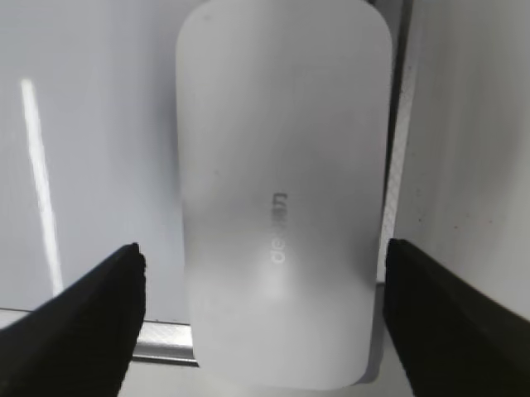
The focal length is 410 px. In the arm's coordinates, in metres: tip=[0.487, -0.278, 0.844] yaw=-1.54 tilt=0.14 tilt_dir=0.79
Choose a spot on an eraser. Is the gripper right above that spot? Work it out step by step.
Eraser: at (281, 190)
Going straight down, the gripper lands at: (265, 250)
Offset right in the picture ≈ 0.005 m
Offset up in the picture ≈ 0.020 m
Picture right, in the arm's axes = (cos(yaw), sin(yaw)) = (cos(-1.54), sin(-1.54)) = (0.031, -1.000)
Picture up, in the arm's axes = (-sin(yaw), cos(yaw)) = (1.000, 0.031)
Move = offset right × picture right + offset up × picture up = 0.005 × (0.031, -1.000) + 0.020 × (1.000, 0.031) = (0.020, -0.004) m
Goal = tip + move = (0.487, -0.278) + (0.020, -0.004) = (0.507, -0.282) m
Length of the move = √(0.020² + (-0.004)²) = 0.02040 m
Lined up (within 0.02 m)? 0.02040 ≥ 0.02, so no
